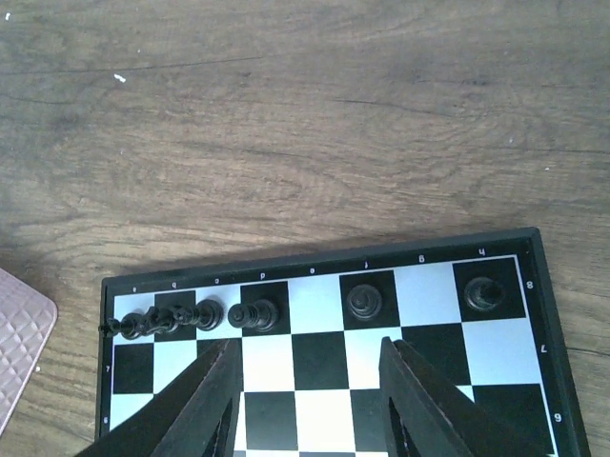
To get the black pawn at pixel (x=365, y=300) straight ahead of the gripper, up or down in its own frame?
Go down.

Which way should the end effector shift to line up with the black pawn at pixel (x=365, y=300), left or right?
Right.

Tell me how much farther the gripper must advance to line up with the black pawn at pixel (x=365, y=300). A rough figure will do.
Around 4 in forward.

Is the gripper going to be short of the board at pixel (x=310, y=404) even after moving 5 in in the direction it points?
no

